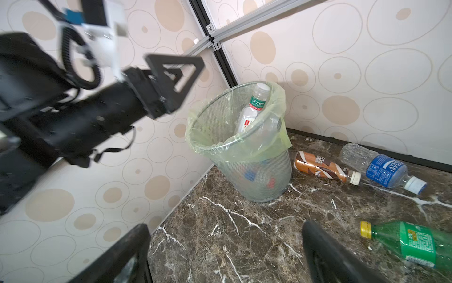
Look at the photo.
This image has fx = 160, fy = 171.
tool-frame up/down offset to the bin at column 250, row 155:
9.4 cm down.
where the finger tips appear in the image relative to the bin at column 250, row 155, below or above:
Below.
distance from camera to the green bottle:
28.4 cm.
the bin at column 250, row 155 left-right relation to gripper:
Right.
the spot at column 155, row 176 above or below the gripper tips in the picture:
Above.
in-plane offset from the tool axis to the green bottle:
32.6 cm right / 18.2 cm down.
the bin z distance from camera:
34.0 cm.
